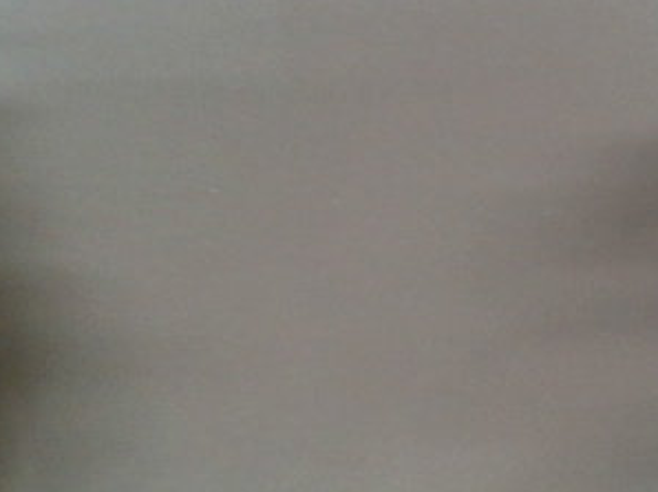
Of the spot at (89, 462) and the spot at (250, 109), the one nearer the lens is the spot at (250, 109).
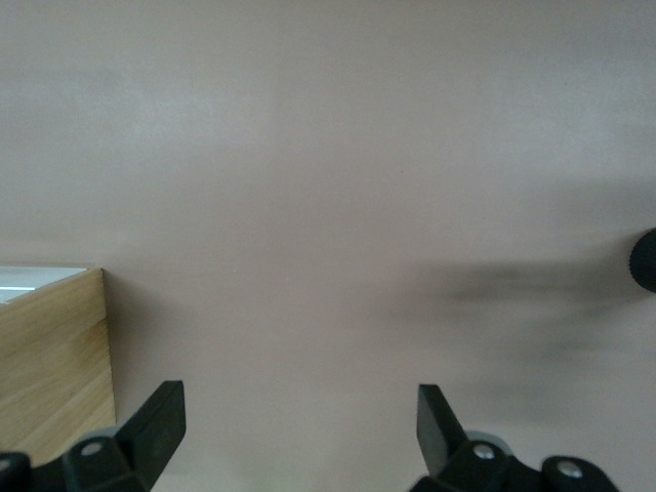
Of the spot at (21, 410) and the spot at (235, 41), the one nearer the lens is the spot at (21, 410).
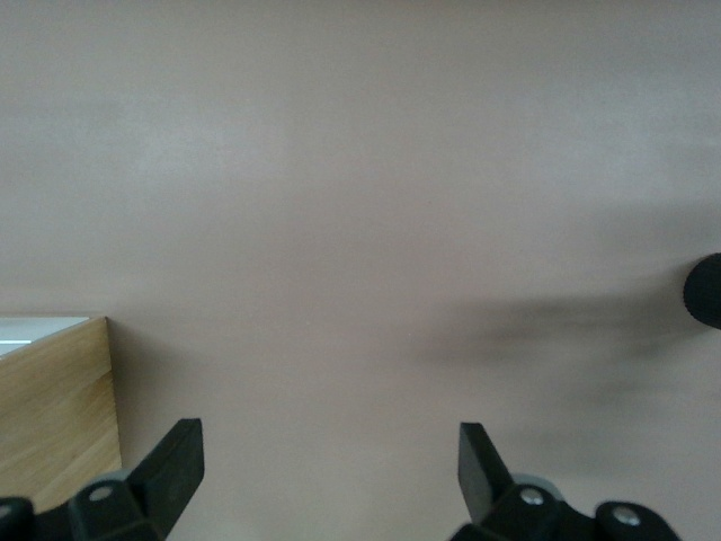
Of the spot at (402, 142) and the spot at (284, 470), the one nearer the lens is the spot at (402, 142).
